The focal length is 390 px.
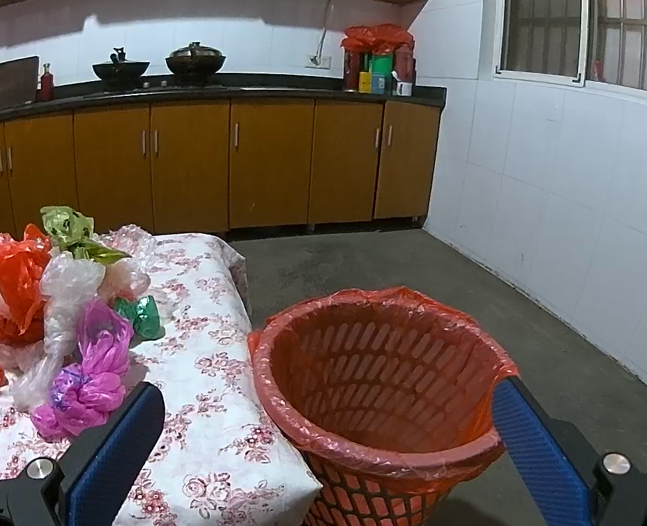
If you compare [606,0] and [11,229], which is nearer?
[606,0]

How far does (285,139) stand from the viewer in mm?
1850

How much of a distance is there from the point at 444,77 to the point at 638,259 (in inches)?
57.61

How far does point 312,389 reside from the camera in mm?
493

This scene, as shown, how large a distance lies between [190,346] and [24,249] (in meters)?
0.203

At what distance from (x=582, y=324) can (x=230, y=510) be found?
1573 millimetres

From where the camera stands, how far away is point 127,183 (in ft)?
5.433

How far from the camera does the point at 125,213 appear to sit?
170.9 cm

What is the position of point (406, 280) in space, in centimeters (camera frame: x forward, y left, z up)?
(171.1, -36.5, -7.8)

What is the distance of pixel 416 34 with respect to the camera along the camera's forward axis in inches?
85.46

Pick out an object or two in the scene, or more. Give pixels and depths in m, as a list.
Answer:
- small dark-green bag [140, 317]: 0.388 m
- red slatted basket [381, 385]: 0.537 m

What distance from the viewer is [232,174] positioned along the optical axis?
1831 millimetres

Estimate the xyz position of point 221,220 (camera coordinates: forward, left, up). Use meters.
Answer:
(1.907, 0.504, 0.210)

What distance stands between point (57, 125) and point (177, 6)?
3.330 ft

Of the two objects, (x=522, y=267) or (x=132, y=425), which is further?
(x=522, y=267)

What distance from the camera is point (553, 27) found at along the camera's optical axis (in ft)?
4.722

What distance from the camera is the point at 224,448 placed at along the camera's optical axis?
0.274 metres

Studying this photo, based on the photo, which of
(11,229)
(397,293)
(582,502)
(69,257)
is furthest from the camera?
(11,229)
